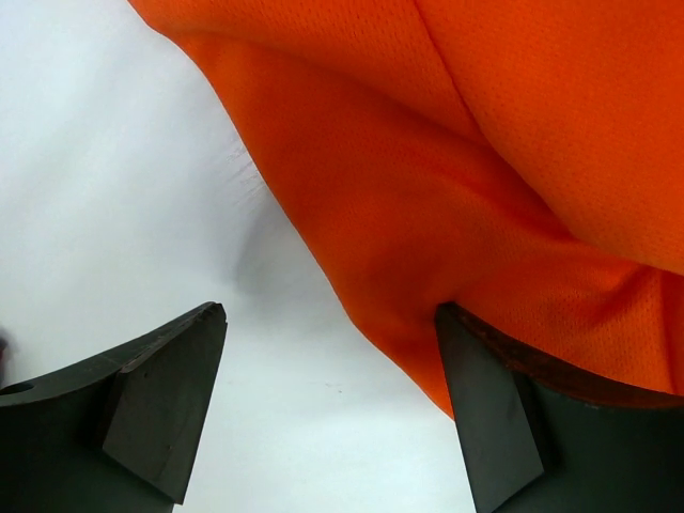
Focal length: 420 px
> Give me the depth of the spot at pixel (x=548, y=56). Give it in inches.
3.8
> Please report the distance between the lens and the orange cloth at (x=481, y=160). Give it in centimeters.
11.7
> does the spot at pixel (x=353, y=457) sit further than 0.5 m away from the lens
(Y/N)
N.
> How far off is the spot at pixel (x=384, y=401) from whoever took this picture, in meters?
0.183
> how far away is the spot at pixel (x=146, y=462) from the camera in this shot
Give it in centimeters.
9.1
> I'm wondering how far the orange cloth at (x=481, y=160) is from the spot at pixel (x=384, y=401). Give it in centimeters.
11.3
